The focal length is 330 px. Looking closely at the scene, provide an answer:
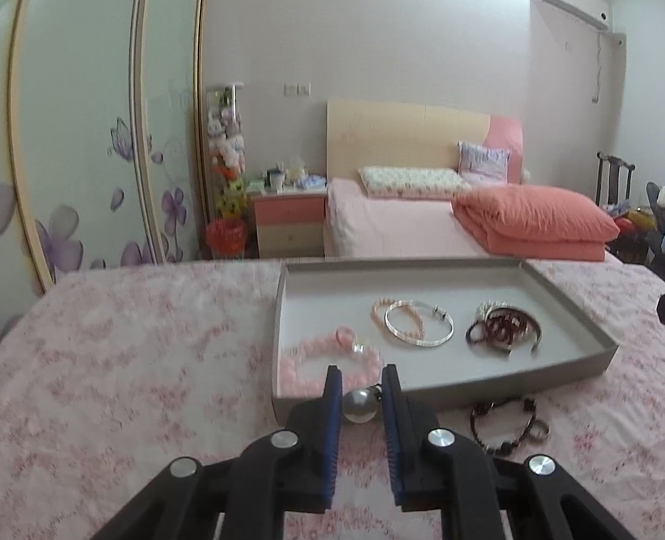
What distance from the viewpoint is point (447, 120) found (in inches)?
81.44

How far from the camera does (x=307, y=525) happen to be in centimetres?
15.3

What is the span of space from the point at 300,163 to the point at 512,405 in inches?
84.30

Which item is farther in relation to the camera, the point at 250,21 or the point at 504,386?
the point at 250,21

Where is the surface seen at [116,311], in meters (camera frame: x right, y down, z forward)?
(-0.281, 0.047, 0.359)

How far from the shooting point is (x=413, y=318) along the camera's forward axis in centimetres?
34.2

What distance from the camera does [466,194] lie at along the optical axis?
148.9 centimetres

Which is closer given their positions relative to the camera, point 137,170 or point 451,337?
point 451,337

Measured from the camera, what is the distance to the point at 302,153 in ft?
7.185

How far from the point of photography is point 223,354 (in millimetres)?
295

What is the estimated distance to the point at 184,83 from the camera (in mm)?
1681

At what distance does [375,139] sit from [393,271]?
1.936 m

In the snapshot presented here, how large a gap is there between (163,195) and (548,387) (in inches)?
71.00

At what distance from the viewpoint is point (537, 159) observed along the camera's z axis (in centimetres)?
224.7

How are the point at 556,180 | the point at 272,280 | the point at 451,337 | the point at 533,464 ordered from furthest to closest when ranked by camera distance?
the point at 556,180 → the point at 272,280 → the point at 451,337 → the point at 533,464

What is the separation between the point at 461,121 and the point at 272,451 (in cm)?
246.6

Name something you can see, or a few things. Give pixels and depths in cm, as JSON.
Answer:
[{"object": "bed", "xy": [121, 375], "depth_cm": 26.1}, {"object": "silver ball", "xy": [361, 405], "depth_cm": 11.5}, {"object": "gray tray", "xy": [550, 310], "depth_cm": 34.1}]

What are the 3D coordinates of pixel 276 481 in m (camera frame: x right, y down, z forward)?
(-0.013, 0.044, 0.059)
